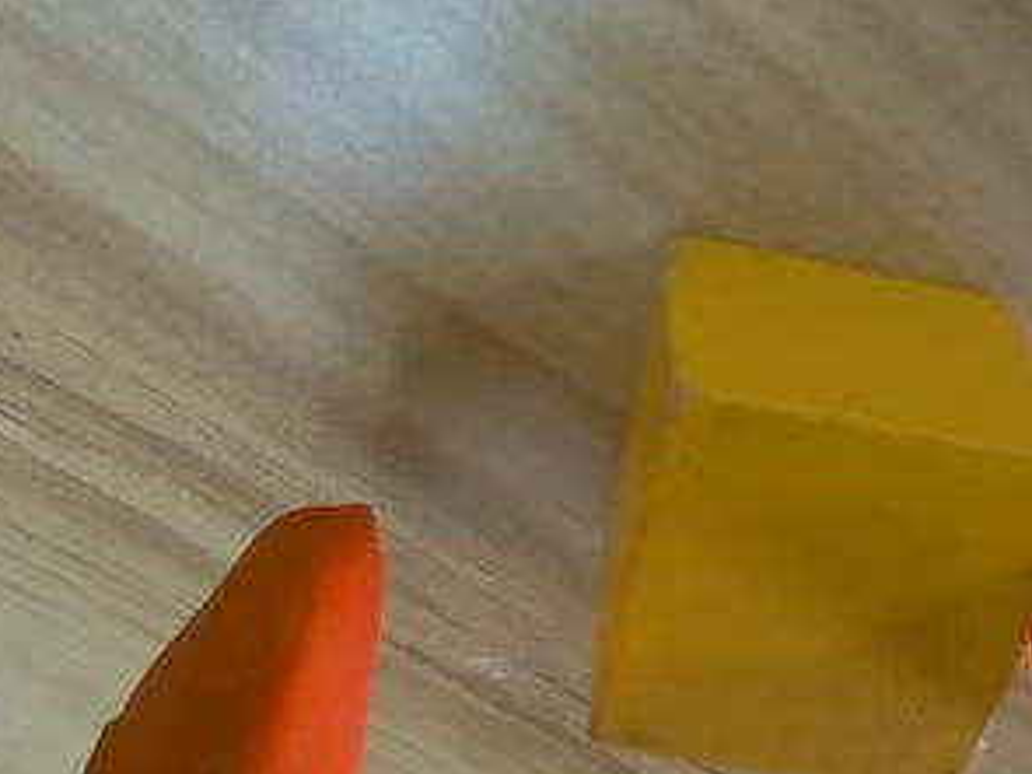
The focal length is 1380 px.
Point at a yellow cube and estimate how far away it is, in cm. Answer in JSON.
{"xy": [851, 453], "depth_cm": 11.7}
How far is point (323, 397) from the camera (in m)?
0.159
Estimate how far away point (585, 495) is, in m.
0.166
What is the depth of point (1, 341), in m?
0.155
